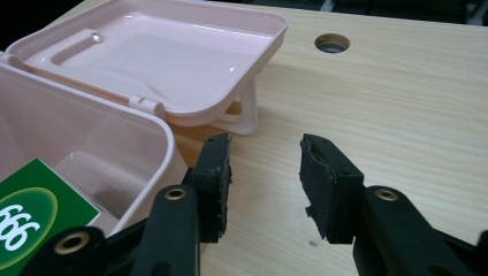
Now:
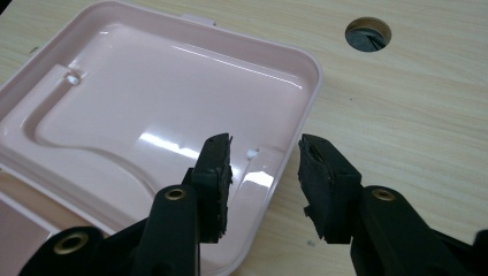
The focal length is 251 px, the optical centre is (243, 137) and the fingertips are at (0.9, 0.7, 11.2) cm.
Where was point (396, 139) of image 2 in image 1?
[357, 107]
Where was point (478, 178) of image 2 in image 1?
[427, 132]
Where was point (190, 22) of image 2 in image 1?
[192, 2]
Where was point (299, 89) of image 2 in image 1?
[271, 39]
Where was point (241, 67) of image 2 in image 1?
[228, 31]
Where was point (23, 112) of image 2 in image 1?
[54, 50]
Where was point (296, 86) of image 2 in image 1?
[268, 39]
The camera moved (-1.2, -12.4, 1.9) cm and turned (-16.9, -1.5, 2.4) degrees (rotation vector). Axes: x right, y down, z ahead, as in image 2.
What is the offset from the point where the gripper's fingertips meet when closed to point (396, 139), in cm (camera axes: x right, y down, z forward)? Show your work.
Match in image 1: (357, 107)
Lens distortion: small
Without the rotation = (357, 107) rotated by (16.9, 1.5, -2.4) degrees = (372, 20)
Shift in y = 20 - 139 = -119 px
Pixels from centre = 20 - 137 = -117 px
Depth = (focal length * move down - pixels from centre * move ahead) / shift = (251 * (-12.4) - (-117) * 1.9) / (-119) = (-3112.4 - (-222.3)) / (-119) = -2890.1 / (-119) = 24.3 cm
Right of the camera = (x - centre x) * depth / focal length = (396 - 243) * 24.3 / 251 = 14.8 cm
Down from the camera = (y - centre y) * depth / focal length = (139 - 137) * 24.3 / 251 = 0.2 cm
From the fingertips = (right, down, depth) - fingertips = (14.8, 0.2, 24.3) - (0.9, 0.7, 11.2) = (13.9, -0.5, 13.1) cm
Would the fingertips close on that exact spot? no
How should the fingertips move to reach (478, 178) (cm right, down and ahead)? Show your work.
Match in image 1: (427, 132)
Lens distortion: small
Without the rotation = (427, 132) rotated by (16.9, 1.5, -2.4) degrees = (446, 46)
Shift in y = 46 - 178 = -132 px
Pixels from centre = 46 - 137 = -91 px
Depth = (focal length * move down - pixels from centre * move ahead) / shift = (251 * (-12.4) - (-91) * 1.9) / (-132) = (-3112.4 - (-172.9)) / (-132) = -2939.5 / (-132) = 22.3 cm
Right of the camera = (x - centre x) * depth / focal length = (478 - 243) * 22.3 / 251 = 20.9 cm
Down from the camera = (y - centre y) * depth / focal length = (178 - 137) * 22.3 / 251 = 3.6 cm
From the fingertips = (right, down, depth) - fingertips = (20.9, 3.6, 22.3) - (0.9, 0.7, 11.2) = (20.0, 2.9, 11.1) cm
Would the fingertips close on that exact spot? no
